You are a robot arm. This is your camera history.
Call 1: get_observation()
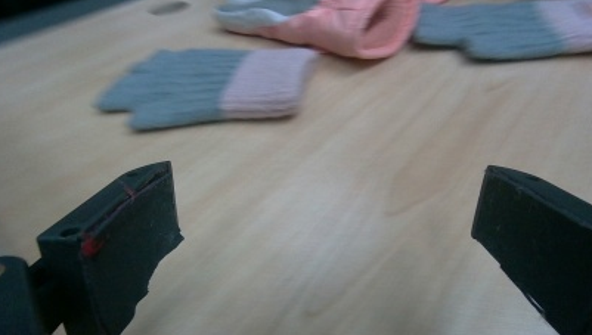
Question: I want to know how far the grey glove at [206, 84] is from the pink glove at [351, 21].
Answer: Approximately 11 centimetres

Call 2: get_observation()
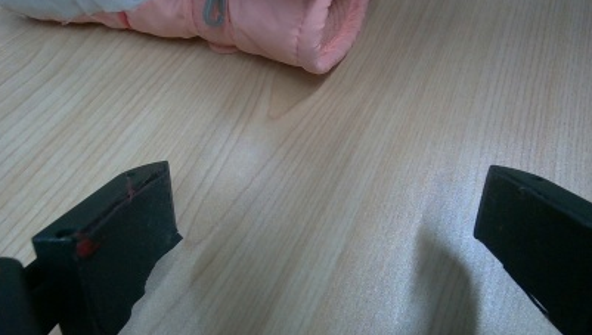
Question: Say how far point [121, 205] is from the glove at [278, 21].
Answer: Approximately 9 centimetres

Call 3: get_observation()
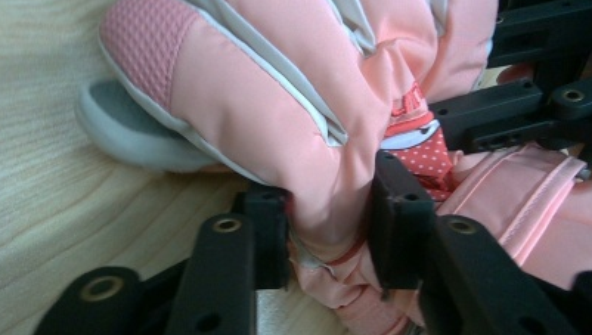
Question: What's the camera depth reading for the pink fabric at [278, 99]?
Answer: Approximately 8 centimetres

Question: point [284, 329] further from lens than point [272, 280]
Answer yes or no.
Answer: Yes

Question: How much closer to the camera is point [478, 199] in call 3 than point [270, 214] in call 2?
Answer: 3 centimetres

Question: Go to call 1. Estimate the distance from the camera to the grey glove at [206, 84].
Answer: Approximately 23 centimetres

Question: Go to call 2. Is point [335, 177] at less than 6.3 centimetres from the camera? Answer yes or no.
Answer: No

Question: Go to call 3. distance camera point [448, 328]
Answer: Approximately 6 centimetres

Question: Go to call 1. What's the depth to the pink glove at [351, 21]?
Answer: Approximately 22 centimetres

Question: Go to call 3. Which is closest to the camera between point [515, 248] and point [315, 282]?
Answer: Point [515, 248]

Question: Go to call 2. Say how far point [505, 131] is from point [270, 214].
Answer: Approximately 10 centimetres

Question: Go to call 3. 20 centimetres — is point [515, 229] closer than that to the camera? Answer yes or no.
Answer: Yes

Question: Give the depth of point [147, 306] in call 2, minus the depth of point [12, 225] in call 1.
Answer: -7 centimetres

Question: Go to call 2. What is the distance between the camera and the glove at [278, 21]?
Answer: Approximately 12 centimetres

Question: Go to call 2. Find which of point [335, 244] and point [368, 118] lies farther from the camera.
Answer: Point [368, 118]

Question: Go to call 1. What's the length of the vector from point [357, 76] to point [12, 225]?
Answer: Approximately 23 centimetres

